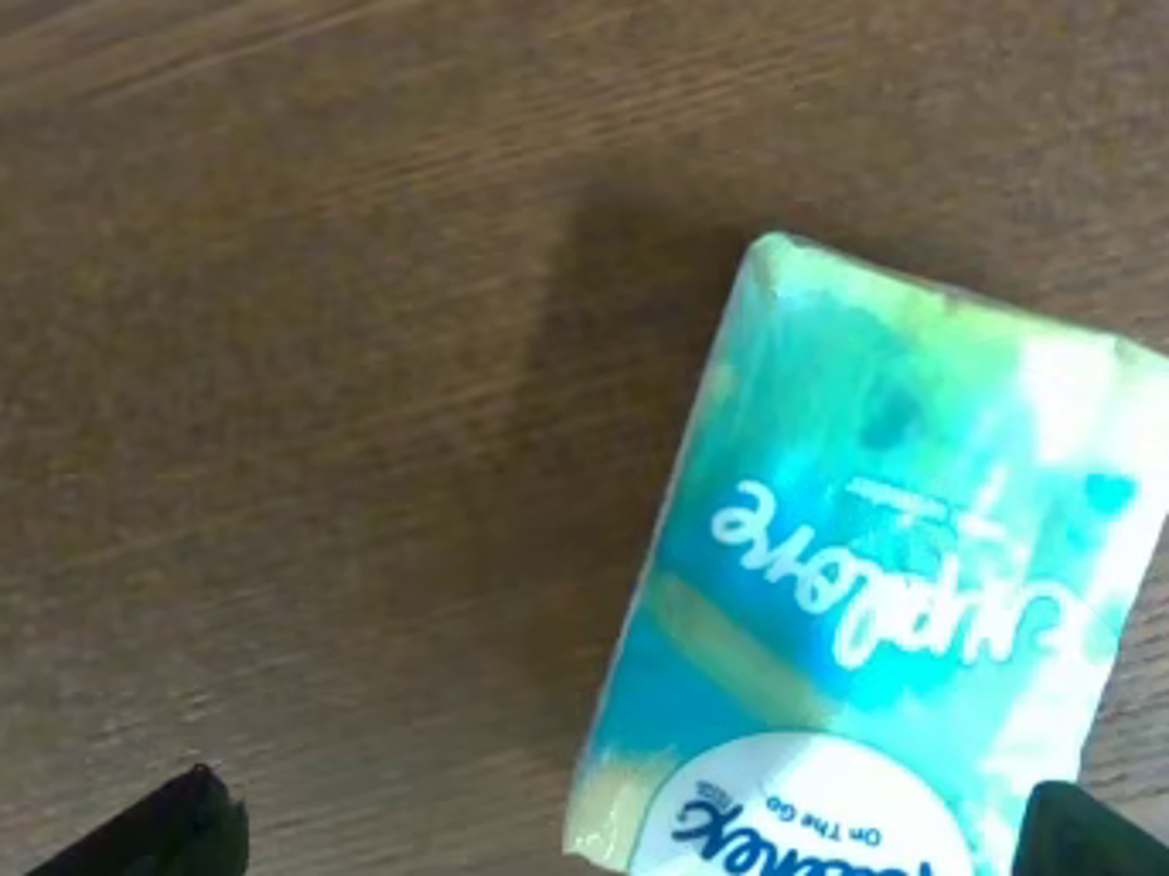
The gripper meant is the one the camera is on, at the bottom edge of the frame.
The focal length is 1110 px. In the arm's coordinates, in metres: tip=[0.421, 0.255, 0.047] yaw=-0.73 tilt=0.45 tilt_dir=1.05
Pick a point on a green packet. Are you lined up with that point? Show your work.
Green packet: pixel (938, 438)
Where the gripper would land: (644, 748)
Offset right in the image ≈ 0.031 m
Offset up in the image ≈ 0.034 m
Image right, in the arm's axes = (cos(yaw), sin(yaw)) = (cos(-0.73), sin(-0.73)) = (0.745, -0.667)
Image up, in the arm's axes = (-sin(yaw), cos(yaw)) = (0.667, 0.745)
Move = offset right × image right + offset up × image up = 0.031 × (0.745, -0.667) + 0.034 × (0.667, 0.745) = (0.046, 0.005) m
New position = tip + move = (0.421, 0.255) + (0.046, 0.005) = (0.467, 0.260) m
Length of the move = √(0.046² + 0.005²) = 0.046 m
Lined up (within 0.02 m)? 0.046 ≥ 0.02, so no
